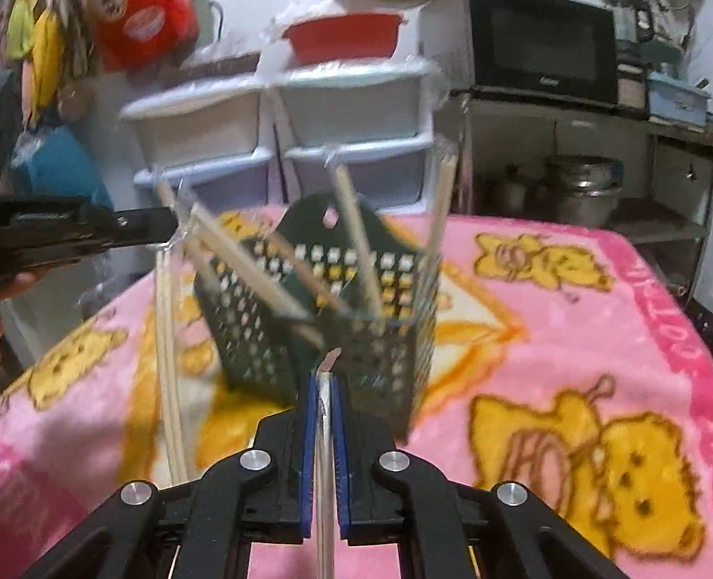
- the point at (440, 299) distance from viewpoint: 0.441 metres
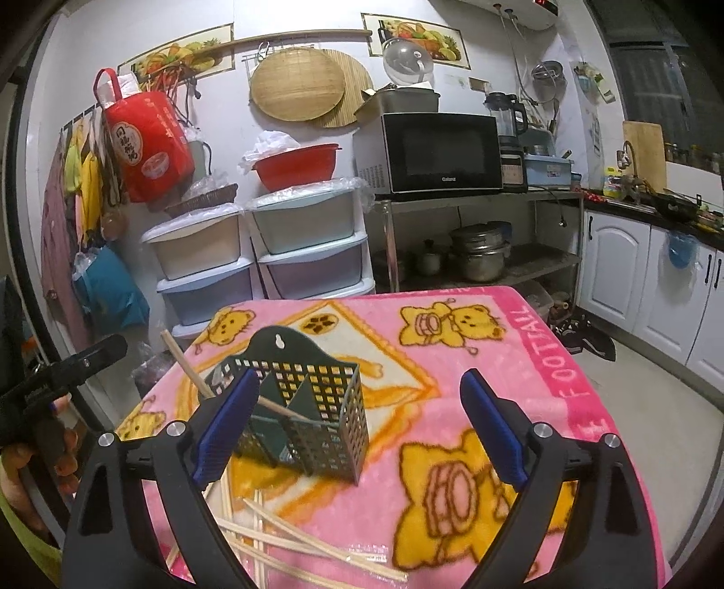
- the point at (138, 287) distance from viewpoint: 0.925 metres
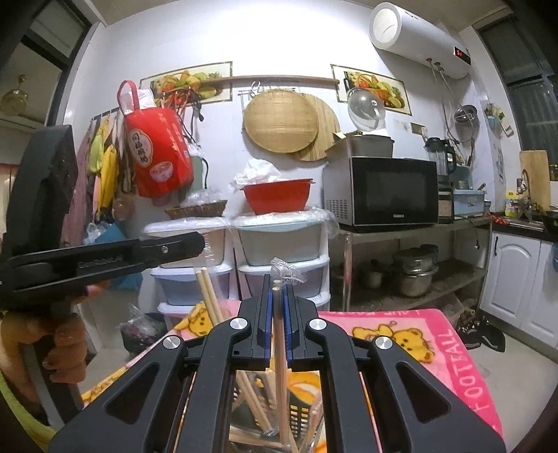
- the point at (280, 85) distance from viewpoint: 0.987 metres
